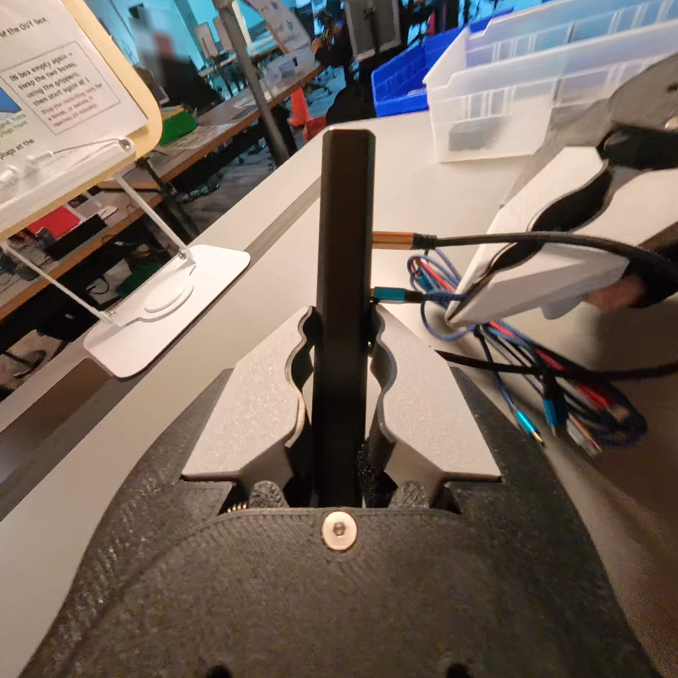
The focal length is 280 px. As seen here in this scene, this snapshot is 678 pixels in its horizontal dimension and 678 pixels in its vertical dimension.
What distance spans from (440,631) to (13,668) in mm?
316

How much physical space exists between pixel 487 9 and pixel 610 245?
18.307 feet

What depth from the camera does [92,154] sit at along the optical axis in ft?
1.043

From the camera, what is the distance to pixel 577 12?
0.383 m

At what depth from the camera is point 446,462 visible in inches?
2.58

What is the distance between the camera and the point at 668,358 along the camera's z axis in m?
0.185

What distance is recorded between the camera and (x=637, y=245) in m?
0.104

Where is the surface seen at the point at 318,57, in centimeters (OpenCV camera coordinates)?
(-14.4, -195.8, 197.7)

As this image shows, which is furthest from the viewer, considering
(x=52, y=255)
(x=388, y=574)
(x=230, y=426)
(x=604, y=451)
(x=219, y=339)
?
(x=52, y=255)

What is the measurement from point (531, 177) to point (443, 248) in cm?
16.7

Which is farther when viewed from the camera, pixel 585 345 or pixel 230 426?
pixel 585 345

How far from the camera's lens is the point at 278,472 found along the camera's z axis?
2.76 inches

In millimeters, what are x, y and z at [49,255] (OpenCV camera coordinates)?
(-1191, -344, 1170)

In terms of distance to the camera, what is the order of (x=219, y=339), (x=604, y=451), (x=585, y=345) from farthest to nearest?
(x=219, y=339), (x=585, y=345), (x=604, y=451)

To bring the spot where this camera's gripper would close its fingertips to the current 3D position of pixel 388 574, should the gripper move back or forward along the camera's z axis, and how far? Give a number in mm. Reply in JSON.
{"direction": "back", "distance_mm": 107}

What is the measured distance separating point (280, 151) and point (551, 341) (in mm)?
679

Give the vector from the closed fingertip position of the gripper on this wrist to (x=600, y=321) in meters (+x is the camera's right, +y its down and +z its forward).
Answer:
(0.195, 0.002, 0.059)

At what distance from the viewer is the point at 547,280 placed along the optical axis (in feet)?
0.383

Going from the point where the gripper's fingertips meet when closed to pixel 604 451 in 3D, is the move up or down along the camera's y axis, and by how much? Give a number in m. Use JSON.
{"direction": "down", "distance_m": 0.081}

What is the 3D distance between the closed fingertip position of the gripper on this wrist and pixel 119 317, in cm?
40.4

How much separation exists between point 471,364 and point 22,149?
1.584ft

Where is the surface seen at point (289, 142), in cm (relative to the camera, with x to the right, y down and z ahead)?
(-40.1, -157.3, 228.1)

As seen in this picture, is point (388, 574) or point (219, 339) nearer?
point (388, 574)

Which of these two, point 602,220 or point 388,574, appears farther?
point 602,220

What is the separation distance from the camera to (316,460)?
0.407 feet

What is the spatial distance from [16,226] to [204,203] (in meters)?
3.399

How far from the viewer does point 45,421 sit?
32.3cm
